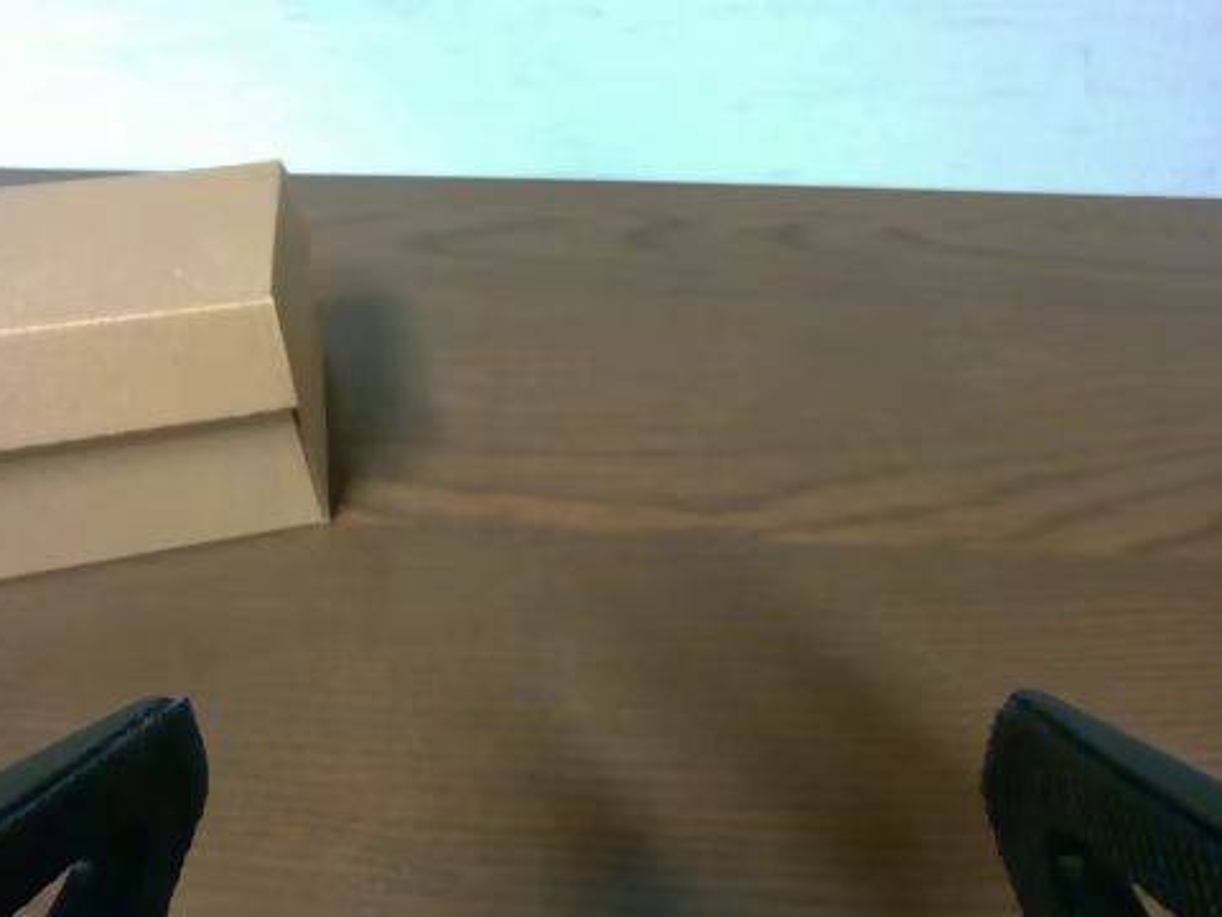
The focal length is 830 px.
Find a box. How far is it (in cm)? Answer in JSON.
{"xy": [54, 355], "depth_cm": 25.4}
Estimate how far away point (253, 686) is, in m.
0.273
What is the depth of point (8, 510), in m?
0.289
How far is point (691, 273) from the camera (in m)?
0.489
